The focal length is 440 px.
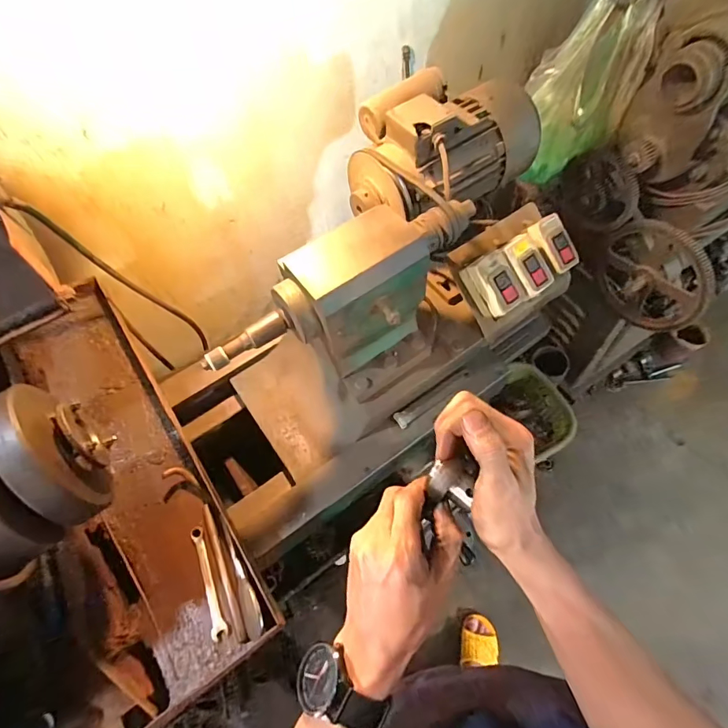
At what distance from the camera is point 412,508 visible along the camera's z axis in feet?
1.019

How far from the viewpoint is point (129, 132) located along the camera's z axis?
840 mm

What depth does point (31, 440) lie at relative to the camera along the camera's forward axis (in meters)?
0.398

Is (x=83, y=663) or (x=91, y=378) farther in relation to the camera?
(x=91, y=378)

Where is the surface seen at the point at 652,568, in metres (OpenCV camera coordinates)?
(0.782, 0.555, 1.195)

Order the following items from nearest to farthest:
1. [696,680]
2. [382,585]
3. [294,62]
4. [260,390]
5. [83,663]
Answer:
1. [382,585]
2. [83,663]
3. [260,390]
4. [294,62]
5. [696,680]

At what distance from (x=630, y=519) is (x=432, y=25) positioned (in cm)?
135.6

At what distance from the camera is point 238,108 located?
93.4cm

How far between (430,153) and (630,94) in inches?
20.46

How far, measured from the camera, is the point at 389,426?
645mm

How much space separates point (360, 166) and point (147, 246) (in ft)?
1.900

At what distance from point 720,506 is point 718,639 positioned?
0.394m

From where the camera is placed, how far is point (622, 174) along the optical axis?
87.9cm

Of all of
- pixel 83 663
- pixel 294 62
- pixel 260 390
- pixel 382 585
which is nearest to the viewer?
pixel 382 585

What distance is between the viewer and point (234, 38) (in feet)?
2.818

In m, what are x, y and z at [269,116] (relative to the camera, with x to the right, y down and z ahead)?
(-0.208, -0.543, 0.969)

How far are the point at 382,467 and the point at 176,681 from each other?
34.1 cm

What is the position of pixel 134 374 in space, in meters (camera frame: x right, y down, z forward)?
(-0.361, 0.016, 0.692)

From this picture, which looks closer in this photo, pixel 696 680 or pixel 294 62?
pixel 294 62

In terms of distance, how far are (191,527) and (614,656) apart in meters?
0.480

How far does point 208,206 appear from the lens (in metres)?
1.024

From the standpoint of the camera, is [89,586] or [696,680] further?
[696,680]

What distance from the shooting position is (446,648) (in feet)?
3.866
